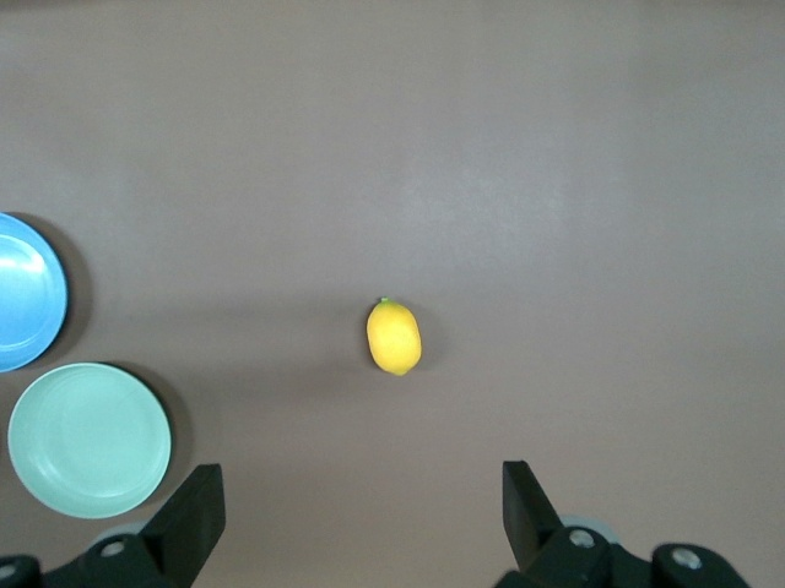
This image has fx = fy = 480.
Please estimate how far the lemon lies ahead of the gripper tips along its pointing axis. Roughly is fine. Spell it out.
three hundred seventy-four millimetres

is the gripper right of the lemon
no

